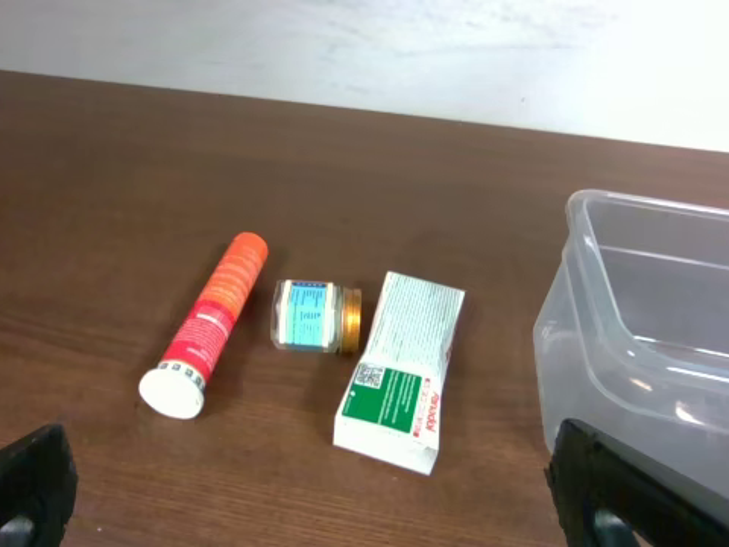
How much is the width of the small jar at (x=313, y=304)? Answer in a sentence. The real width of the small jar at (x=313, y=304) is roughly 50 mm.
